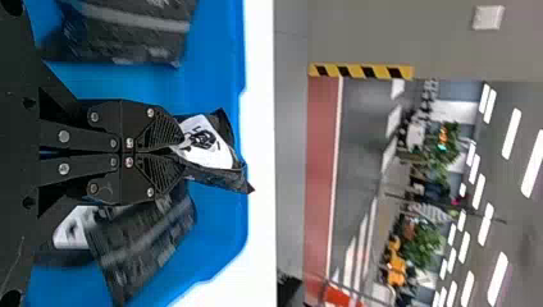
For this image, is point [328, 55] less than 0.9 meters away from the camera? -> No.
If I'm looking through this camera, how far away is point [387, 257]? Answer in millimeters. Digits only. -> 9108
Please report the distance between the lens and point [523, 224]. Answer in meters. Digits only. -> 5.171
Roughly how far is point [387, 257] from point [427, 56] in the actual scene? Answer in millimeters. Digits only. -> 8803
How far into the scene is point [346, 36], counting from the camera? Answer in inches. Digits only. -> 82.1
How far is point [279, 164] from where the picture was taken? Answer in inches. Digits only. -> 85.2
